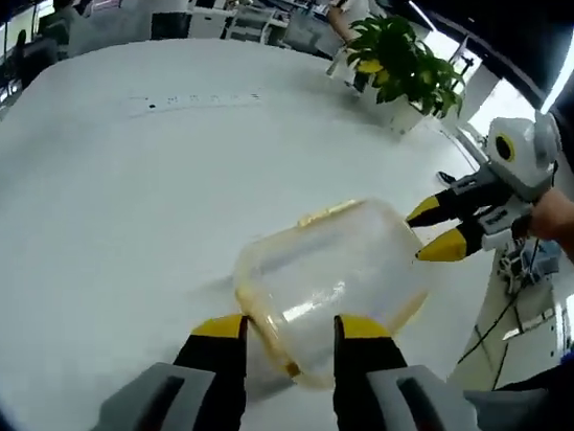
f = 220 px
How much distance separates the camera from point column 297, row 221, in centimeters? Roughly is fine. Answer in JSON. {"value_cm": 26}
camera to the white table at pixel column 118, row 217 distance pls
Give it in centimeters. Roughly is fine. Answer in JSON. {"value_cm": 18}
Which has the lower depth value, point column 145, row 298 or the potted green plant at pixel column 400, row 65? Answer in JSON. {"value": "point column 145, row 298"}
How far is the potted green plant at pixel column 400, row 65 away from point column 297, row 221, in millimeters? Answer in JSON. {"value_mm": 492}
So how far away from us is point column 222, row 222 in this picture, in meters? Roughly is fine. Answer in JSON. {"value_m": 0.22}
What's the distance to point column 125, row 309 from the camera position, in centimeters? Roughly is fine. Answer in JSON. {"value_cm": 14}
